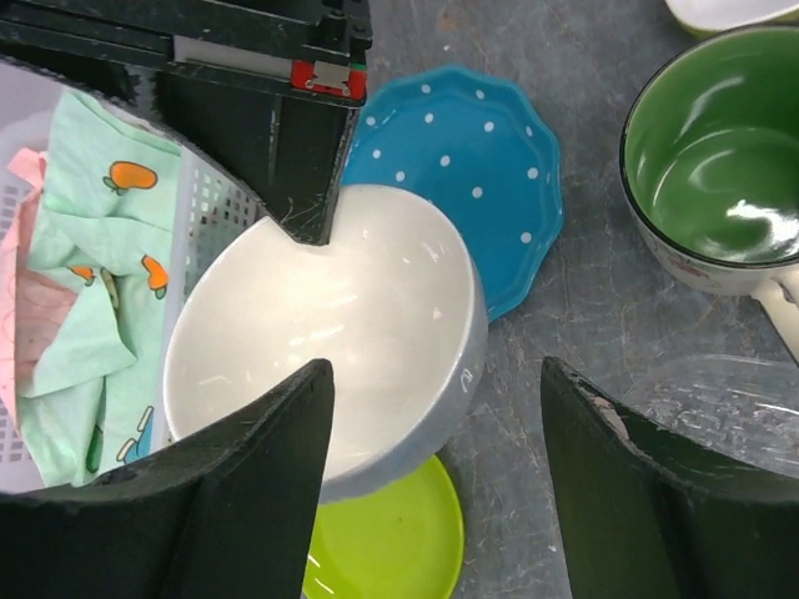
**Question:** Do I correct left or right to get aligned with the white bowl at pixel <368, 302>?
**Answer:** left

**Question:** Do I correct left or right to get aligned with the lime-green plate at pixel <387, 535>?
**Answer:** left

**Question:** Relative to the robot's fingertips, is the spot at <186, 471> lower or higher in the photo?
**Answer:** Lower.

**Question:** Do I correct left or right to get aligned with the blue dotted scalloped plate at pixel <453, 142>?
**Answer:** right

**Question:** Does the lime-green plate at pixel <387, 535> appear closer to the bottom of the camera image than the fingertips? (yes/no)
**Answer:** Yes.

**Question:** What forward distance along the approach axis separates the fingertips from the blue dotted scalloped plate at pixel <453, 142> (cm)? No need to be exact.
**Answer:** 25

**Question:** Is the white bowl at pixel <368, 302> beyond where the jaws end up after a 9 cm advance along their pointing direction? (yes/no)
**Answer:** No.

